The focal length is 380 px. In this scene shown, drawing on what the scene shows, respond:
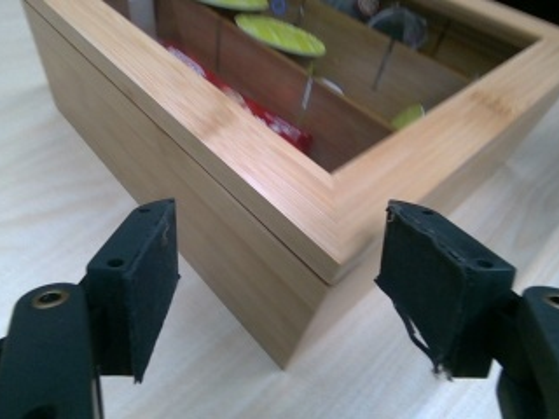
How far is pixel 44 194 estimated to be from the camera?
204 millimetres

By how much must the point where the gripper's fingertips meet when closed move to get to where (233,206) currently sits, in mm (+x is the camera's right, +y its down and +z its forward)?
(-17, -8, 15)

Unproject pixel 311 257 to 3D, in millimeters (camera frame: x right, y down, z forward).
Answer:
(9, 14, 109)

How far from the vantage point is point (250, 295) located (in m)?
0.15

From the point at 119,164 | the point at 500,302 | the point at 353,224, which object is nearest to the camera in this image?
the point at 500,302

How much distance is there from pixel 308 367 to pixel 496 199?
177 mm

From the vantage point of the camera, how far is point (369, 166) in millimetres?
128

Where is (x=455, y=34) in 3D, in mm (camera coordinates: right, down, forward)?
(114, -115, 256)

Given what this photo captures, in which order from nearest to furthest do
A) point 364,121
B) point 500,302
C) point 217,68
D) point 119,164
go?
point 500,302, point 364,121, point 119,164, point 217,68

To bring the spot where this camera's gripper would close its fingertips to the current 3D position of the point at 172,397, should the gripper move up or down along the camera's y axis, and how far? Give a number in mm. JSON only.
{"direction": "down", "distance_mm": 69}

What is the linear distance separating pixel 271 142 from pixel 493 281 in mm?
79

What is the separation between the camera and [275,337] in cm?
15.5

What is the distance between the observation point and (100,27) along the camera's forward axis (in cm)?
16.2

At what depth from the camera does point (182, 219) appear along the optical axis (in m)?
0.17

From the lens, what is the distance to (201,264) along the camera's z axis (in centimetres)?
17.9

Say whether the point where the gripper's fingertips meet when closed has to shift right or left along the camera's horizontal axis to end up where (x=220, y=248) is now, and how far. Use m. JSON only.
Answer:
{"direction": "left", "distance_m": 0.025}

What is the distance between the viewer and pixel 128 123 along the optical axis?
165mm

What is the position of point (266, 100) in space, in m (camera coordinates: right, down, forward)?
(-0.008, -0.060, 0.209)

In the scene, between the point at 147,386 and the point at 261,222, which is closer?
the point at 261,222

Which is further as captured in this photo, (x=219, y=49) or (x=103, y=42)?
(x=219, y=49)

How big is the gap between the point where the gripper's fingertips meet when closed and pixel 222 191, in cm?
2.9

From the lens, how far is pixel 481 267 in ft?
0.23

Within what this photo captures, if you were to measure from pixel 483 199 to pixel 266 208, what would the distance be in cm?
19.8

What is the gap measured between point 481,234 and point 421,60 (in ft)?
0.36

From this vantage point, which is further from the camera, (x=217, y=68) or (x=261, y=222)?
(x=217, y=68)

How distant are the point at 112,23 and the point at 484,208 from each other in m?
0.24

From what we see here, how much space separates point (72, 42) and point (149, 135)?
2.59 inches
